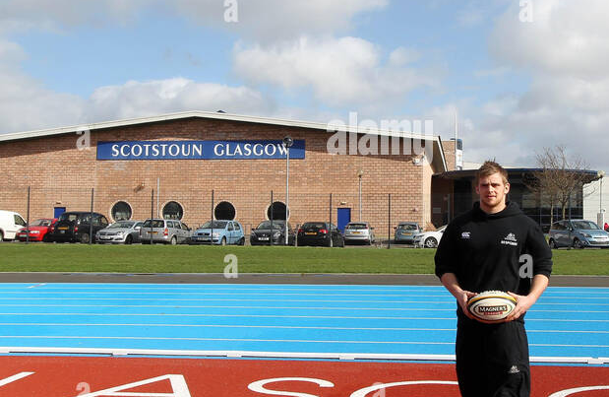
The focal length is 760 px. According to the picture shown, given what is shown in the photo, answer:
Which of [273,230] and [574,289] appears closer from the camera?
[574,289]

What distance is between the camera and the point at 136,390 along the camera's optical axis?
7.29 m

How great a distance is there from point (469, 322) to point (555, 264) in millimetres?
19555

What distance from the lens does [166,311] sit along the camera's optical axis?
13.4 meters

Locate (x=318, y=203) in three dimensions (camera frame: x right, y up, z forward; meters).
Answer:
(0.90, -0.29, 46.44)

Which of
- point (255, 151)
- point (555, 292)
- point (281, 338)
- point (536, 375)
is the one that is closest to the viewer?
point (536, 375)

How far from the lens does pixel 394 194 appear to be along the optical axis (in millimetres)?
45218

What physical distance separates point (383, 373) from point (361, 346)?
1.82 meters

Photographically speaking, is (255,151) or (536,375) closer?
(536,375)

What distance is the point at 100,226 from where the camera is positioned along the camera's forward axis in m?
44.5

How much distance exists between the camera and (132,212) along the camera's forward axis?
161ft

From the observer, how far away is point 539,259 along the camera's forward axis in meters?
4.65

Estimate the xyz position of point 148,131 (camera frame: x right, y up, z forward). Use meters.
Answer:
(-9.80, 4.25, 49.10)

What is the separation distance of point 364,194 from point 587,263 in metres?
23.1

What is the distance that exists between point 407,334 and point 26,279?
12030 millimetres

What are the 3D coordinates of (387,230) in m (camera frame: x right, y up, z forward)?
(4.98, -1.88, 45.02)

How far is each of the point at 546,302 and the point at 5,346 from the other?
9127mm

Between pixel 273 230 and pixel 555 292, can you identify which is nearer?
pixel 555 292

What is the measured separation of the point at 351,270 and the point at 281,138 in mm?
26607

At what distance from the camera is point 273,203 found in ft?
152

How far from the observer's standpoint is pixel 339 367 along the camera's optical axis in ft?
27.2

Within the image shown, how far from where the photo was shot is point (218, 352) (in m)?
9.36

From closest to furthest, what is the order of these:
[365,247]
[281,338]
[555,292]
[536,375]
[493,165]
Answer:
[493,165] < [536,375] < [281,338] < [555,292] < [365,247]
